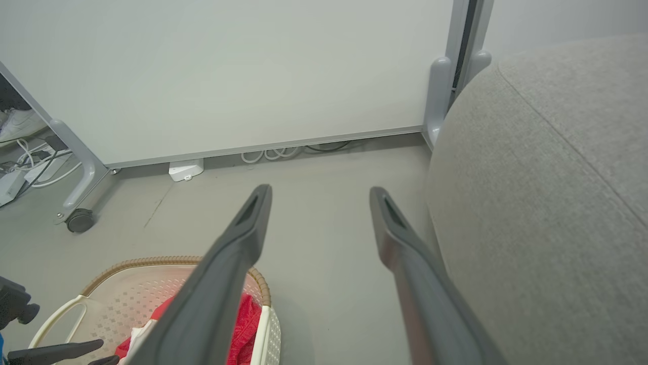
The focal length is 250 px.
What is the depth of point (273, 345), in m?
0.306
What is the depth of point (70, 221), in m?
0.617
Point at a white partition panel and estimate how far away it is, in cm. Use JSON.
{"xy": [228, 75], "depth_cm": 53.4}
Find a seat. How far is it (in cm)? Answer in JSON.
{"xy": [546, 178], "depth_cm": 16.6}
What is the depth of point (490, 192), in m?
0.214
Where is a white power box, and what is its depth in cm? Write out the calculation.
Location: (186, 170)
Endpoints: (168, 172), (203, 168)
Size in the image = √((203 − 168)² + (172 − 168)²) = 35 px
Physical size ≈ 10.0 cm
Depth = focal length × physical size ÷ size in the image = 250 × 10.0 ÷ 35 = 71.4 cm
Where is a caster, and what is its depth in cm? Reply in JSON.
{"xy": [80, 220], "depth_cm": 63.5}
